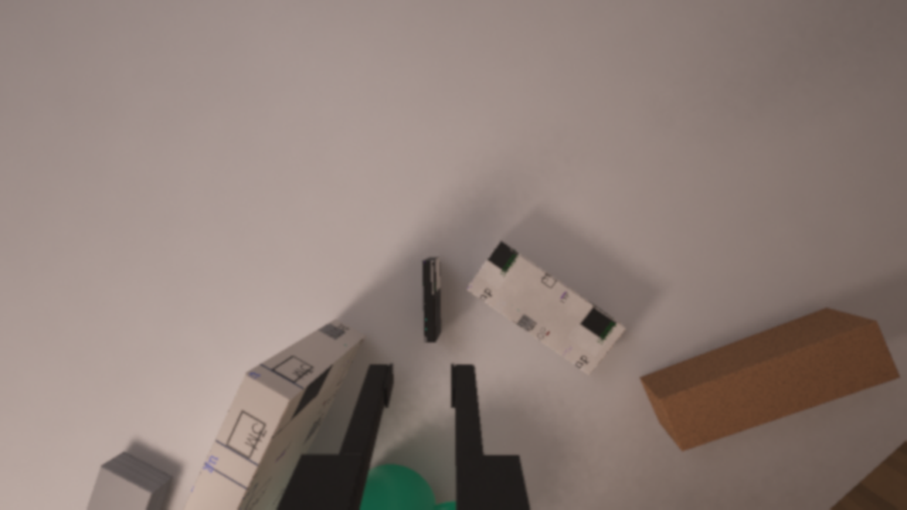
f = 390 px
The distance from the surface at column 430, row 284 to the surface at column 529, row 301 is 7.3 cm.
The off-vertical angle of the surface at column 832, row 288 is 90°.
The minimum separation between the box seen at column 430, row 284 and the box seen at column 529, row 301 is 2.3 cm.
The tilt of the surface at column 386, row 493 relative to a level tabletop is 86°.
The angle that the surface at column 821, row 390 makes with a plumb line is 90°.
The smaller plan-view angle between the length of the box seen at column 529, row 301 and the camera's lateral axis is 34°.
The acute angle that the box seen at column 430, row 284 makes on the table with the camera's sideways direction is 89°.
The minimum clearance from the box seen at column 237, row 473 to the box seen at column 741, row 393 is 22.1 cm.
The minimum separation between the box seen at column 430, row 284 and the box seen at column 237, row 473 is 5.5 cm.
